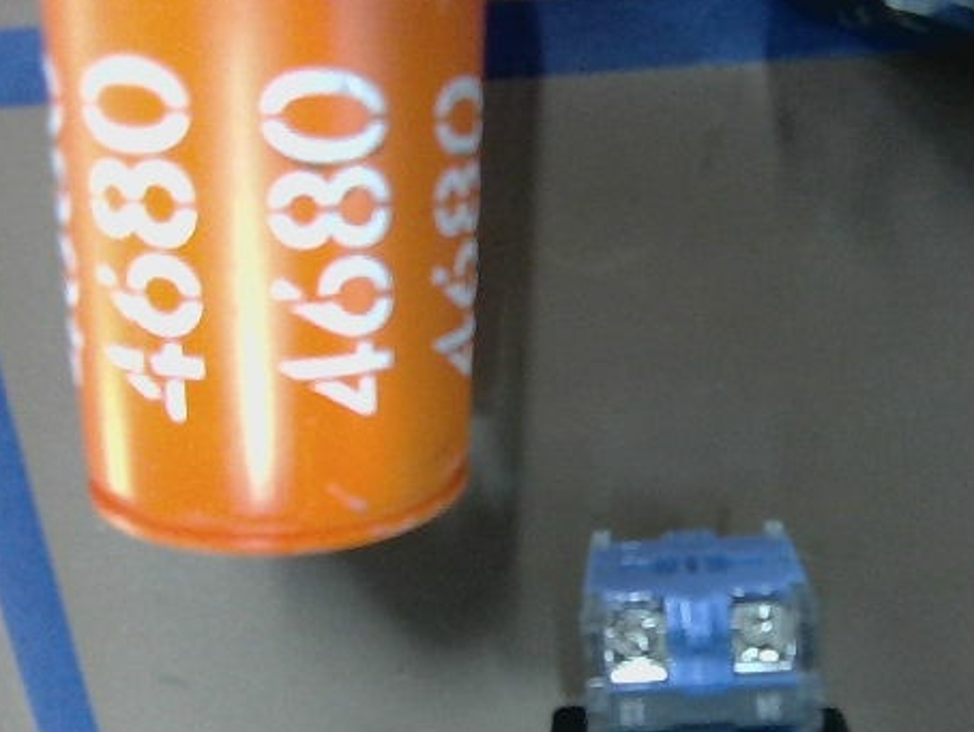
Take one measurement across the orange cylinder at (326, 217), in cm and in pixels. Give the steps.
True size ~ 4.3 cm
Edge pixels: (58, 217), (475, 217)
Apparent size = 475 - 58 = 417 px
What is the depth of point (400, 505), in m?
0.114
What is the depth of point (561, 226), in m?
0.142
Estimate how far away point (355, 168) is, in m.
0.099
